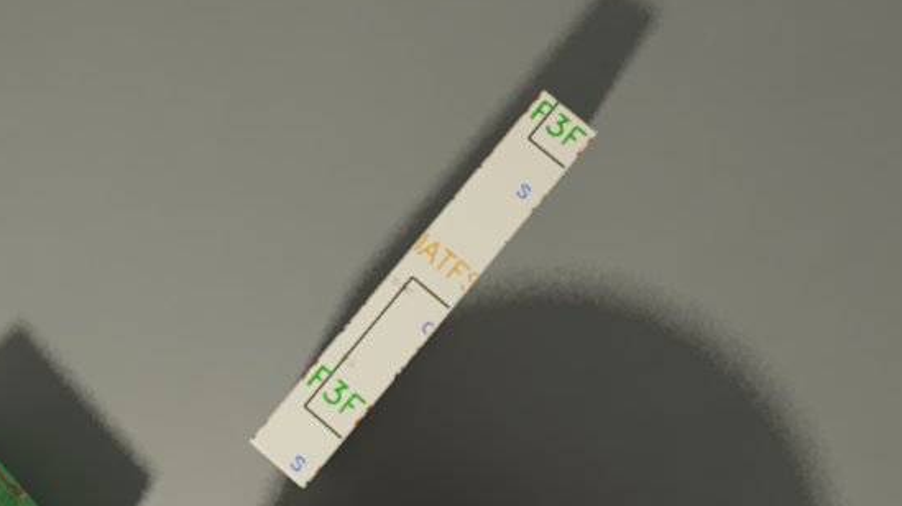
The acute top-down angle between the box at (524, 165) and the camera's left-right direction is 50 deg.
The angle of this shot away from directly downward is 6 deg.
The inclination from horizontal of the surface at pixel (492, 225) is 0 deg.
